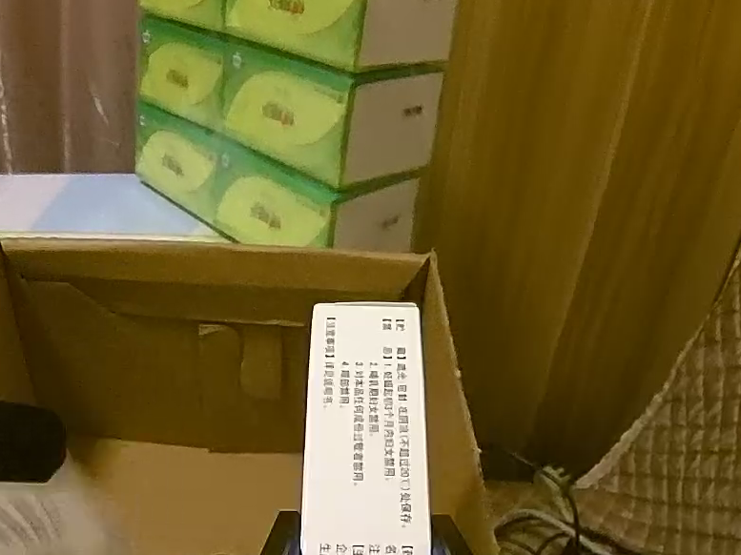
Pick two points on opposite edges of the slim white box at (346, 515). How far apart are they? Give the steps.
Physical size ≈ 2.3 cm
Edges: (300, 515), (430, 515)
Apparent size = 430 - 300 = 130 px
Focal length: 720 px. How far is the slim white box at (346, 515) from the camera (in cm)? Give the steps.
Distance = focal length × physical size / apparent size = 720 × 2.3 / 130 = 12.7 cm
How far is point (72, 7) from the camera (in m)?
1.256
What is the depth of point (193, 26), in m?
0.488
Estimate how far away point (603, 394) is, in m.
0.870
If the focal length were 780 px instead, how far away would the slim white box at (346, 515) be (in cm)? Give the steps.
Distance = focal length × physical size / apparent size = 780 × 2.3 / 130 = 13.8 cm
